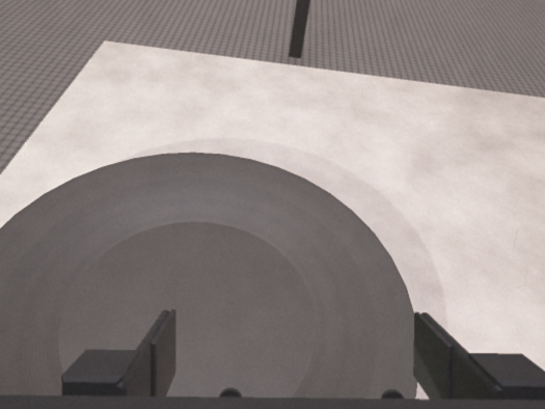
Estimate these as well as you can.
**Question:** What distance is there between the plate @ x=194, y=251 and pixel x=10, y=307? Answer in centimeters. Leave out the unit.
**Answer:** 11.5

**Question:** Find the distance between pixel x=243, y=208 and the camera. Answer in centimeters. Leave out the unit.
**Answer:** 35.9

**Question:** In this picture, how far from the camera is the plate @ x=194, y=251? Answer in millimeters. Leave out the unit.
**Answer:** 331

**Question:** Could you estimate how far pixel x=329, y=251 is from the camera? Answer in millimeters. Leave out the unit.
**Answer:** 334

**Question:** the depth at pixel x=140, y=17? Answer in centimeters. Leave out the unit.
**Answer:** 266.1

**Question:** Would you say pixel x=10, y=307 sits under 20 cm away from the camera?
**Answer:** No.

